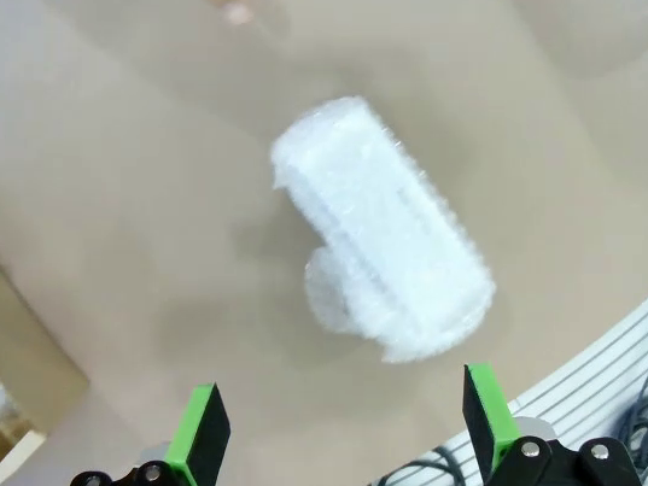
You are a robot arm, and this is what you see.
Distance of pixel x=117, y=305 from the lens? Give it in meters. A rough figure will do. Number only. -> 0.33
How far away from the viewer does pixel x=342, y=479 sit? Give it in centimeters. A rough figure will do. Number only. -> 37
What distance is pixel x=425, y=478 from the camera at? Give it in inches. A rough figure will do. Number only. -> 21
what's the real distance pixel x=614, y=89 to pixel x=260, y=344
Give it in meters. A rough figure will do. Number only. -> 0.35
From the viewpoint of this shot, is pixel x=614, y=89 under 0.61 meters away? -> yes
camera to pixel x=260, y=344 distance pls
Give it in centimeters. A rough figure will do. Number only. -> 34
